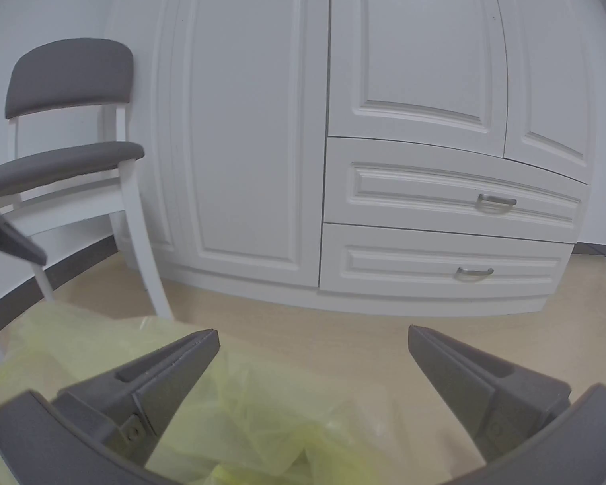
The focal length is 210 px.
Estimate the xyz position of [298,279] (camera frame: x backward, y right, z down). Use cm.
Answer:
(-52.9, -1.2, 9.4)

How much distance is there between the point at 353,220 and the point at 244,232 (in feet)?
0.877

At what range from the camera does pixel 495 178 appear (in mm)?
330

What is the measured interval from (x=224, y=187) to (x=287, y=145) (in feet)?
0.604

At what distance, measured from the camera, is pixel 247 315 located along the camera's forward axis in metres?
0.545

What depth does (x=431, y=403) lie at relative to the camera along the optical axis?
0.301 m

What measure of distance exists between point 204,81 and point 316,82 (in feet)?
0.868

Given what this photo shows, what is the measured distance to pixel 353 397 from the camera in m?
0.339

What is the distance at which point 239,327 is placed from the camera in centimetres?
50.7

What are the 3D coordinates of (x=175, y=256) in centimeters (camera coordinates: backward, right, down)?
(-59.5, -40.3, 4.7)

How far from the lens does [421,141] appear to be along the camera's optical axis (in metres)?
0.344

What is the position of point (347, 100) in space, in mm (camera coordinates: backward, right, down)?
(-342, 86, -274)

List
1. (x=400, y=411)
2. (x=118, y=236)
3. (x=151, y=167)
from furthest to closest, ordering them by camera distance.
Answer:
(x=118, y=236)
(x=151, y=167)
(x=400, y=411)

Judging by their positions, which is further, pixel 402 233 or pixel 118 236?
pixel 118 236

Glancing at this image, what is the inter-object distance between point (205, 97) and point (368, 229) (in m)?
0.483

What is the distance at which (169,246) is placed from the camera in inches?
23.05

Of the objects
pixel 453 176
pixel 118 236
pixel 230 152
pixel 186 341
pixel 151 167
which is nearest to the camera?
pixel 186 341

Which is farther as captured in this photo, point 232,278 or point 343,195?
point 232,278

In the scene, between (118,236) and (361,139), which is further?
(118,236)

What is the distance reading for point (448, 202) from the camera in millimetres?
378

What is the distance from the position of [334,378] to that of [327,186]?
0.399 meters

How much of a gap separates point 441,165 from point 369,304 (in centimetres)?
38.0

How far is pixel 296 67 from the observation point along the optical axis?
0.330 m
